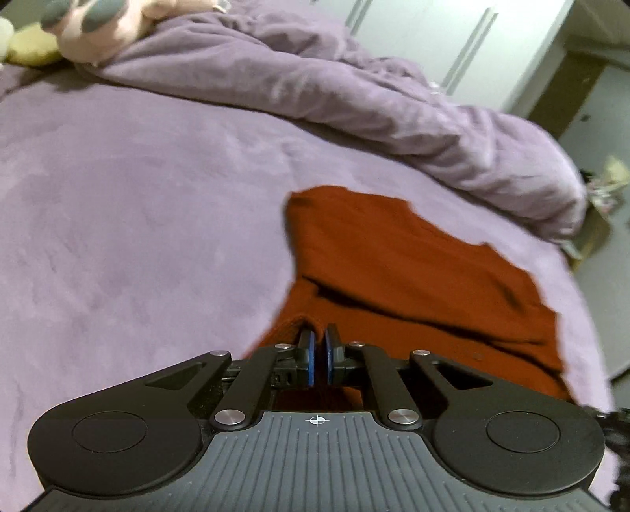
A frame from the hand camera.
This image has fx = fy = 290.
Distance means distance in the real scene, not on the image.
**Kindly provide the distance between point (358, 497) and point (438, 132).**
approximately 0.625m

**Estimate depth: the purple bedspread located at (130, 205).**
approximately 0.268m

**quick q: the rust-red knitted garment located at (398, 275) under 0.4m from the cam?**
yes

